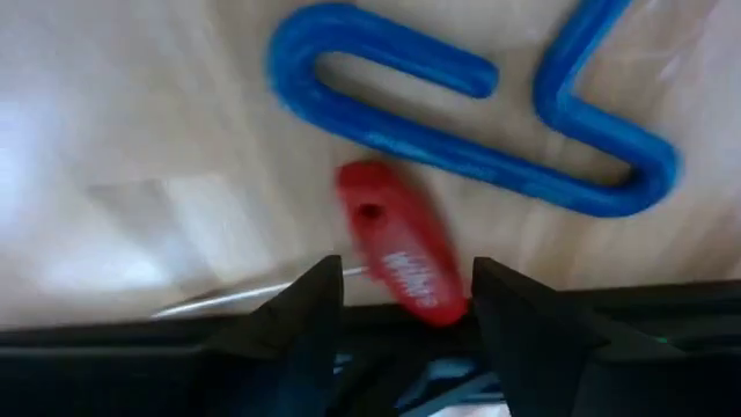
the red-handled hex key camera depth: 11.3cm.
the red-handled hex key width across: 2.8cm.
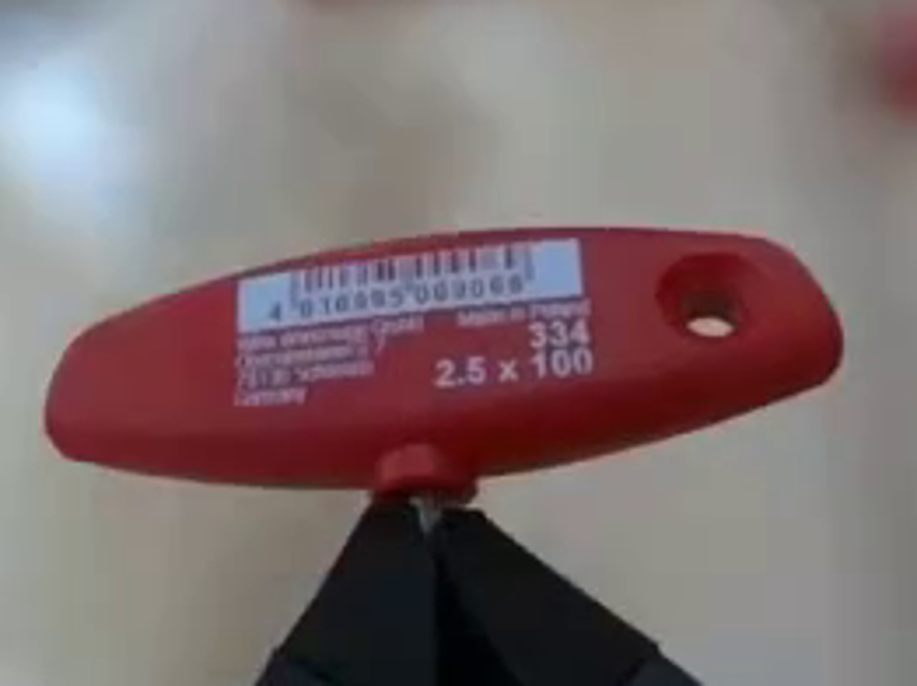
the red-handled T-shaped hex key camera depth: 10.3cm.
